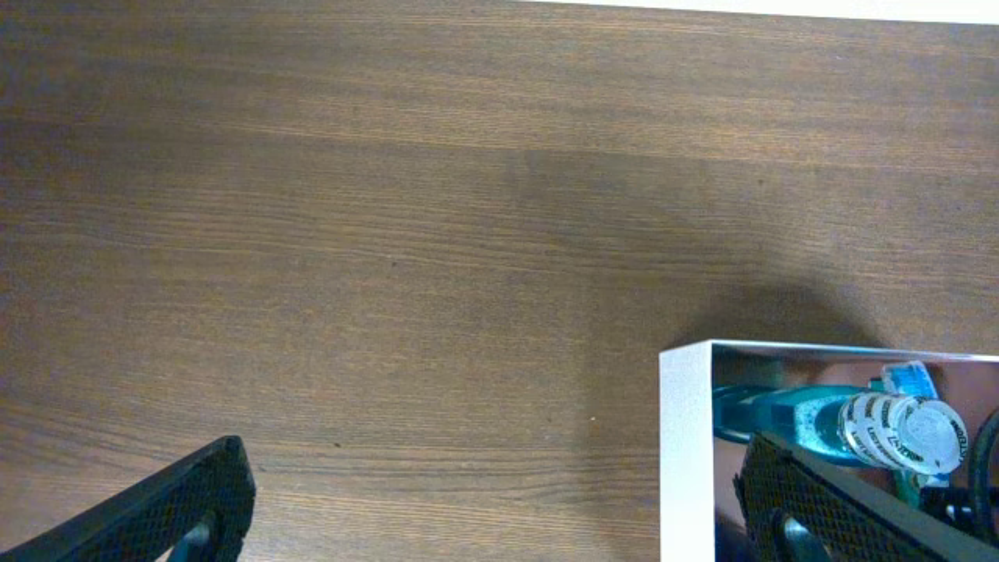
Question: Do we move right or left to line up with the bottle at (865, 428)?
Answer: right

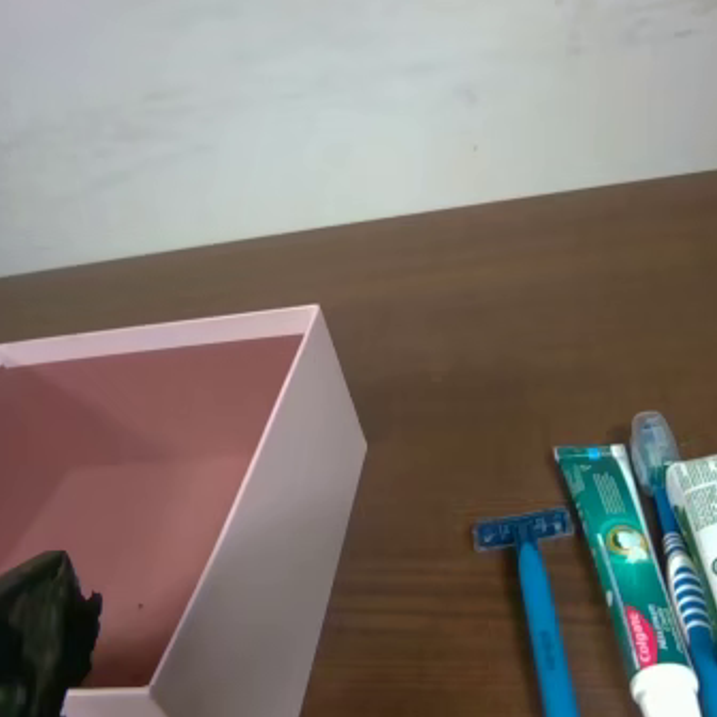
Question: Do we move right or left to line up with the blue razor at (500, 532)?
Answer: right

